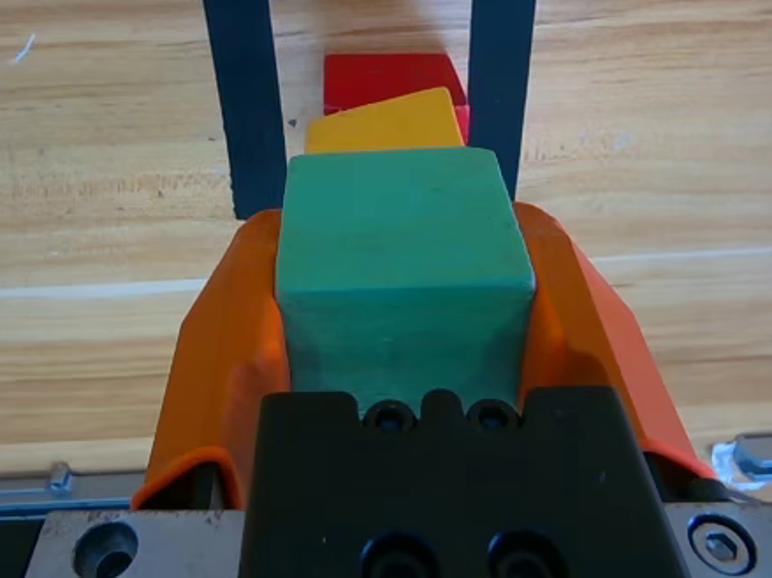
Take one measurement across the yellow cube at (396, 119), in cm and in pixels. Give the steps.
Real size ≈ 3.7 cm
Edges: (310, 126), (455, 115)
Size in pixels = sqrt((455 - 310)^2 + (126 - 115)^2) = 145 px
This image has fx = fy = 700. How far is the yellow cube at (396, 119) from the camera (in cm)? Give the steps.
Distance from the camera = focal length * real size / size in pixels = 700 * 3.7 / 145 = 17.9 cm
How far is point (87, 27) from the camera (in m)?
0.213
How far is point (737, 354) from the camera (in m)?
0.299
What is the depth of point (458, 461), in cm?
7.1
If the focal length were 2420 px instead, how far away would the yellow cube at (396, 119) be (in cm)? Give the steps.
Distance from the camera = focal length * real size / size in pixels = 2420 * 3.7 / 145 = 61.8 cm
